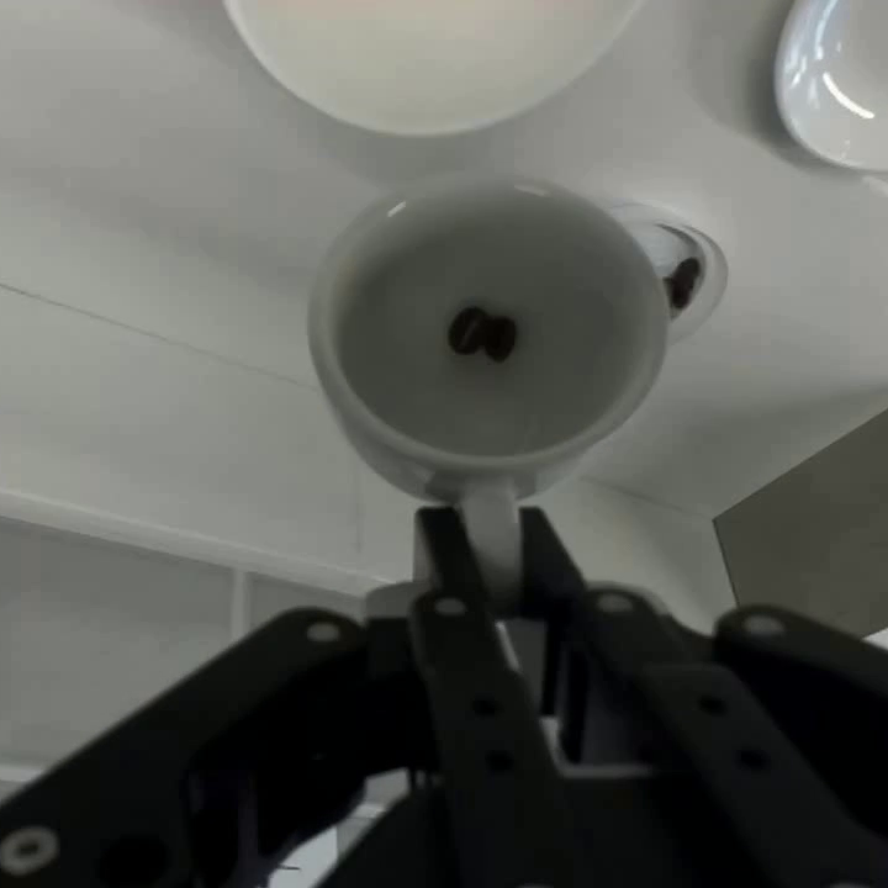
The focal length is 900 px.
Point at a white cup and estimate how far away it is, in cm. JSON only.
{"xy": [472, 427], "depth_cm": 19.9}
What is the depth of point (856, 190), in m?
0.368
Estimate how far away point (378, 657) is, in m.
0.123
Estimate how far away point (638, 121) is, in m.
0.339
